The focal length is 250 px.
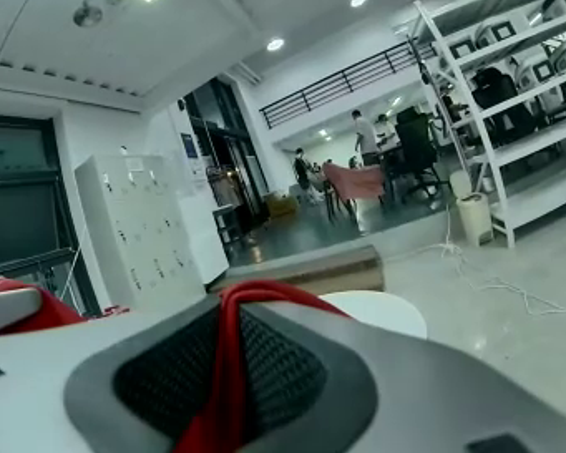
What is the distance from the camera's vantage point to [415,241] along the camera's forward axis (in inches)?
98.35

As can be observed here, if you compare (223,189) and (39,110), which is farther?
(223,189)

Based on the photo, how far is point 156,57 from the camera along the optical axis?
6.990 feet

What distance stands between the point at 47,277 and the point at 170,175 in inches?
67.06

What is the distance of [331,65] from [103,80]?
185.47 inches

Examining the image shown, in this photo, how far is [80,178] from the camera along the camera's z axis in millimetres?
1839

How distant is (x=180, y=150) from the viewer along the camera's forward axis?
3553mm

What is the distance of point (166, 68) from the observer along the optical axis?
7.969ft

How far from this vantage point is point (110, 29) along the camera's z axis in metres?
1.422

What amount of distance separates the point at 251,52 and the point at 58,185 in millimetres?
2595

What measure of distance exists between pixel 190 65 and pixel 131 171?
5.127 ft

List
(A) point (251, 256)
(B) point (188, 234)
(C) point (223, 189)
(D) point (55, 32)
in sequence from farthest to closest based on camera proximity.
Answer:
1. (C) point (223, 189)
2. (A) point (251, 256)
3. (B) point (188, 234)
4. (D) point (55, 32)

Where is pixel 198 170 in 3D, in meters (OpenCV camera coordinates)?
(-1.382, -0.908, 3.909)

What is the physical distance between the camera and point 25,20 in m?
0.839

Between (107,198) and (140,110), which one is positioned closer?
(107,198)

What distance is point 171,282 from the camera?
2370mm

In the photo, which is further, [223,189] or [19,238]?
[223,189]

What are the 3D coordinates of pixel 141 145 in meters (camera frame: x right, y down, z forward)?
(-1.834, -1.025, 2.825)

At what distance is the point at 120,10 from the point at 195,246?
2.515 m

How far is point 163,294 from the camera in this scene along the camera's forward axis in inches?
88.36

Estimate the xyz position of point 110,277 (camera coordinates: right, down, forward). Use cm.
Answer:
(-153.5, 54.3, 199.4)

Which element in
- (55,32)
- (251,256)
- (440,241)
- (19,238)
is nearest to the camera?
(55,32)

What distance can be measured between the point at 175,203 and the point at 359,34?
17.556ft
